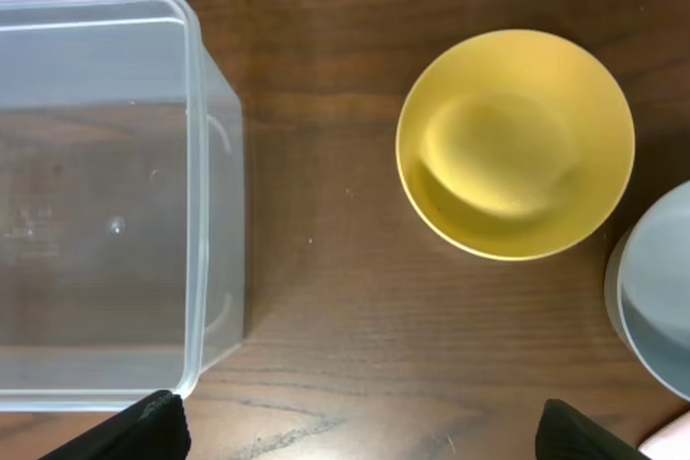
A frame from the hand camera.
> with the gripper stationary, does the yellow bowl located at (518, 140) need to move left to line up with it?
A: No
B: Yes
B: Yes
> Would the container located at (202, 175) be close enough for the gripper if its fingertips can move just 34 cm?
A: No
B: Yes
B: Yes
